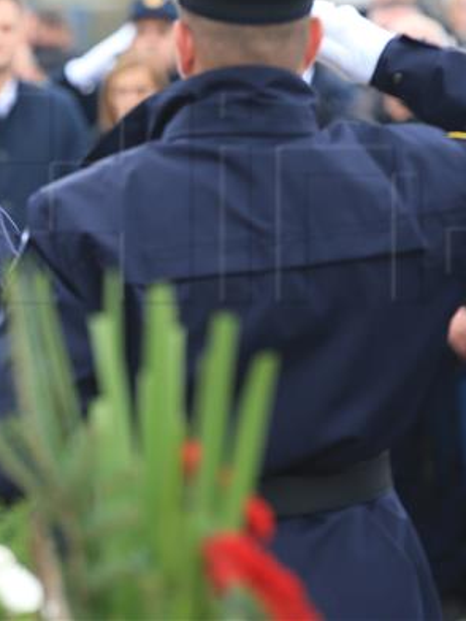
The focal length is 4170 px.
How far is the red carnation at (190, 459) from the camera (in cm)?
501.2
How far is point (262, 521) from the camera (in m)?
5.008
